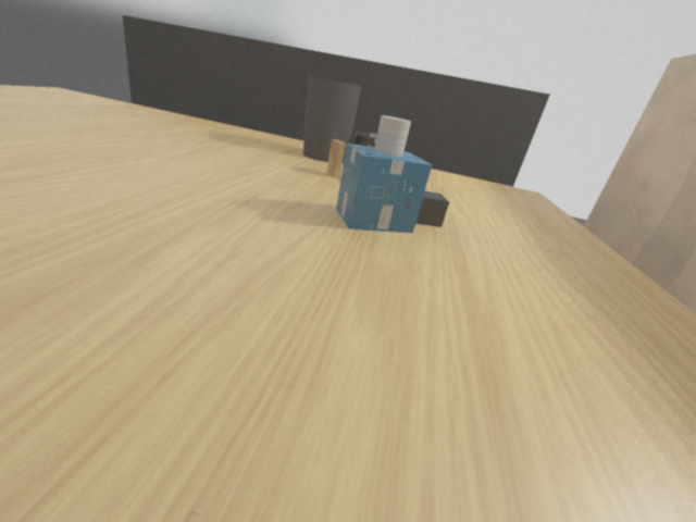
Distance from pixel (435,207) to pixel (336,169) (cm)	19.2
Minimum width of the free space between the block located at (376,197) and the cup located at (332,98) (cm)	24.9
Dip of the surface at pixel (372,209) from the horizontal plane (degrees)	90
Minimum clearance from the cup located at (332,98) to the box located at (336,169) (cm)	8.0
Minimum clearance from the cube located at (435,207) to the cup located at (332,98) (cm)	25.3
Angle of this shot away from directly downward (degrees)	63
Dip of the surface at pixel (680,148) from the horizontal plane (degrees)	90
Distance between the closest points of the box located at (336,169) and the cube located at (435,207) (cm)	15.5
